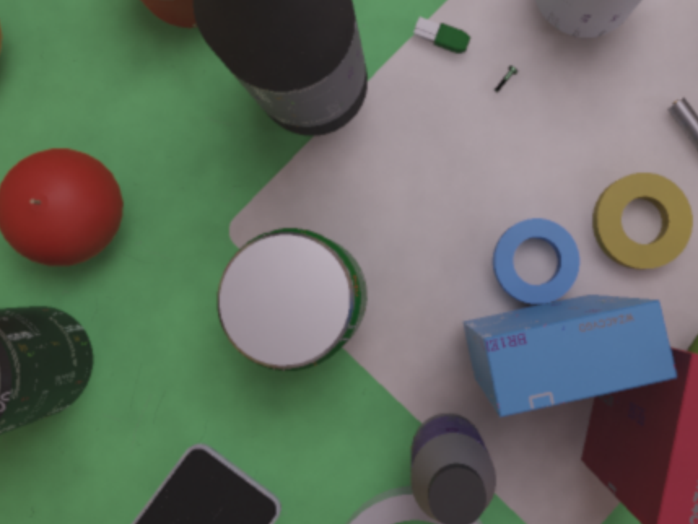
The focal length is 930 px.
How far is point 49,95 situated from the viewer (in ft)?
2.119

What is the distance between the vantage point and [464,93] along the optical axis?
62.6 cm

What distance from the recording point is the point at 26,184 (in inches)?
22.71

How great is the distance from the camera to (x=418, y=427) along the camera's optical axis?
62.3 cm

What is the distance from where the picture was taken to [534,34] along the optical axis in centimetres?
62.3

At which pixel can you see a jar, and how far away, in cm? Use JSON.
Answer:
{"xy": [292, 298], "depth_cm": 52.3}

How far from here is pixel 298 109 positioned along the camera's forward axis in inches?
21.00

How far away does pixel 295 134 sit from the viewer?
2.082 ft

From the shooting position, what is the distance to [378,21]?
0.632 metres

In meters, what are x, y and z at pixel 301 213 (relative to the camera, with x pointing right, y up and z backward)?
(-0.031, 0.033, -0.631)
